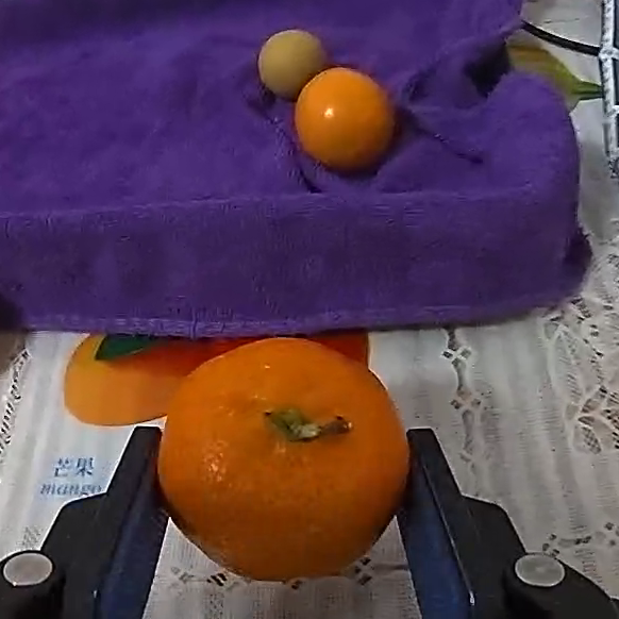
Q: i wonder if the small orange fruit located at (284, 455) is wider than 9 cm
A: No
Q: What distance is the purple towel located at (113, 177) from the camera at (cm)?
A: 23.2 cm
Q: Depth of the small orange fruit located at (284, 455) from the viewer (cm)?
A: 9.6 cm
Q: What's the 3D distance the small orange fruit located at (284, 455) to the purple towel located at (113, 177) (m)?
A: 0.162 m
